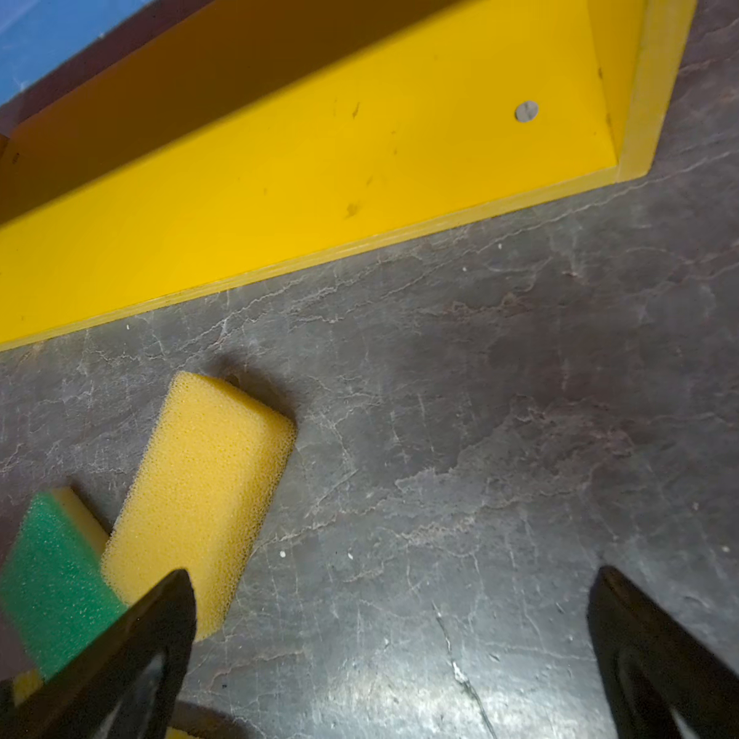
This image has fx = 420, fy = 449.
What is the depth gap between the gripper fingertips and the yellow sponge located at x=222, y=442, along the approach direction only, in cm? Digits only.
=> 10.2
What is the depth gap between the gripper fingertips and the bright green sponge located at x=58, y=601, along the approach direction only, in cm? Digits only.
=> 9.2
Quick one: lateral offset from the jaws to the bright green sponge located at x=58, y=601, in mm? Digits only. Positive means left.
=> +190
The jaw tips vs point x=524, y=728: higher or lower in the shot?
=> higher
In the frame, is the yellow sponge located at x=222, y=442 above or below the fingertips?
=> above
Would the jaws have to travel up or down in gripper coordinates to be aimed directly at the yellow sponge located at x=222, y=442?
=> down
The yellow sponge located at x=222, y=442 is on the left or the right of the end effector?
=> left
